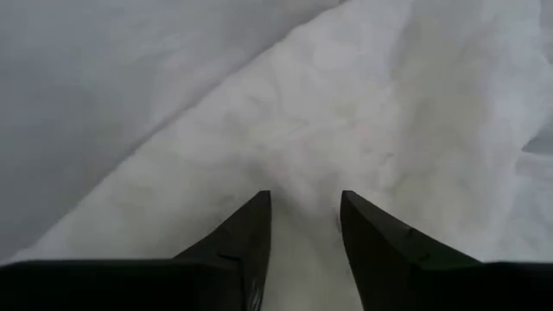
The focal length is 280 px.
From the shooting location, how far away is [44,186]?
0.075 meters

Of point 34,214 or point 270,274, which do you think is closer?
point 34,214

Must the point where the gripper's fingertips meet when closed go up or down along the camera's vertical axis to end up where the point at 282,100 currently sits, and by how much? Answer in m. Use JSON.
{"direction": "up", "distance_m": 0.041}

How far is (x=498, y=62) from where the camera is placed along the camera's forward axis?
163mm

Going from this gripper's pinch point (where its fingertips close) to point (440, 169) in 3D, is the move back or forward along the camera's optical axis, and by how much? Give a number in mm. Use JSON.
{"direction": "forward", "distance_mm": 38}

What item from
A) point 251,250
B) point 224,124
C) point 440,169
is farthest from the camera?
point 440,169

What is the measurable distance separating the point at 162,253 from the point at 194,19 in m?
0.081

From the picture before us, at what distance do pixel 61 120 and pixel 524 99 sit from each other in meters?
0.228

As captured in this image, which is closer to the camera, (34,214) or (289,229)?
(34,214)

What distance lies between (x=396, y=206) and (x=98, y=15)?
14.3 centimetres

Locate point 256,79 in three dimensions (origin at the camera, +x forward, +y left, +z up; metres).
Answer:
(0.107, 0.009, 0.029)

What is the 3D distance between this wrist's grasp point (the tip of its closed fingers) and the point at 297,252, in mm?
20

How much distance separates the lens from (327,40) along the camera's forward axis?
0.409 ft

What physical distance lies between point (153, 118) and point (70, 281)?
0.208 feet

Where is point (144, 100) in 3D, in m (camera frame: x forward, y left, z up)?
(0.089, 0.043, 0.018)

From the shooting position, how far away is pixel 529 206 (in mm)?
157

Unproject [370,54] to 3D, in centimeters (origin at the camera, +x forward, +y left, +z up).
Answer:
(13.7, -4.5, 5.0)

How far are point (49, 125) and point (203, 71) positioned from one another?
48mm

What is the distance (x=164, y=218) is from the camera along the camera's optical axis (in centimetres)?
8.9

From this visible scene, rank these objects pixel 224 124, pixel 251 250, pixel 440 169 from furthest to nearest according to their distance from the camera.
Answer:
1. pixel 440 169
2. pixel 224 124
3. pixel 251 250

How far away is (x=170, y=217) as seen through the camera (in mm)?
90

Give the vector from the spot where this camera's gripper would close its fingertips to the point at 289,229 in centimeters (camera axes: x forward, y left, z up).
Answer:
(0.0, 0.6, -1.0)

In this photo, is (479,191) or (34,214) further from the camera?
(479,191)

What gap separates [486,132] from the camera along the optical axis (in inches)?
6.05

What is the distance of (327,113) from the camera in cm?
12.2

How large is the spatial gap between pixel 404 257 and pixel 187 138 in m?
0.073

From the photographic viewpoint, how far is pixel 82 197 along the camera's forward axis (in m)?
0.079
